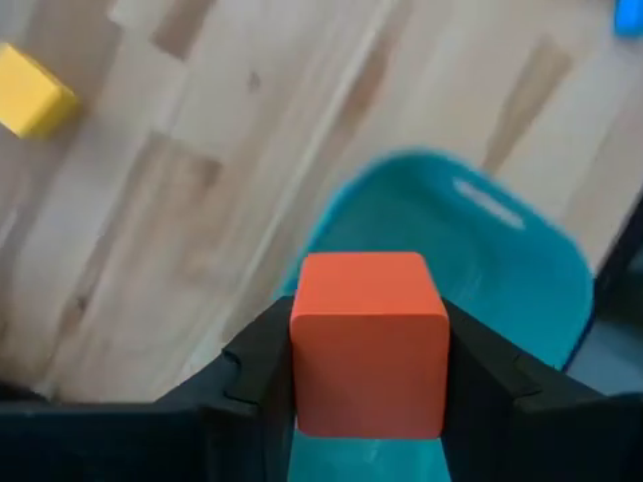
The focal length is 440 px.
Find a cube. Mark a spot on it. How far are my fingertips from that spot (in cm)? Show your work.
Where the fingertips would meet: pixel (362, 320), depth ≈ 11.0 cm
Cube: pixel (367, 323), depth ≈ 8.2 cm
Forward = object depth - fingertip depth = 8.2 - 11.0 = -2.8 cm
Right of the fingertips ≈ -0.1 cm
Down from the fingertips ≈ -0.4 cm
Distance = sqrt(forward^2 + right^2 + down^2) = sqrt((-2.8)^2 + (-0.1)^2 + (-0.4)^2) = 2.8 cm
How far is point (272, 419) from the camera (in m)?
0.069
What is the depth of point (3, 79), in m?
0.201
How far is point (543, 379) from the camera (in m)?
0.067
